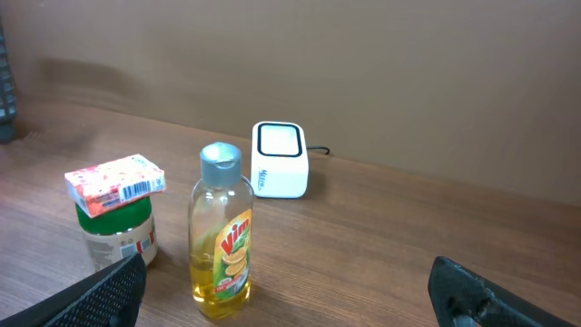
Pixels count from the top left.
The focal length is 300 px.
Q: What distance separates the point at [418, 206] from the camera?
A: The camera is 48.7 cm from the point at [418, 206].
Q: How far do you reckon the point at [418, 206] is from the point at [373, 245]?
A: It's about 14.7 cm.
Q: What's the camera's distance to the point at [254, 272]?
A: Maybe 33.0 cm.
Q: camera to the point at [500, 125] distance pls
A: It's roughly 52.2 cm from the lens.
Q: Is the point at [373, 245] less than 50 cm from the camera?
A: yes
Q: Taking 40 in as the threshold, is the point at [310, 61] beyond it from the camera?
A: no
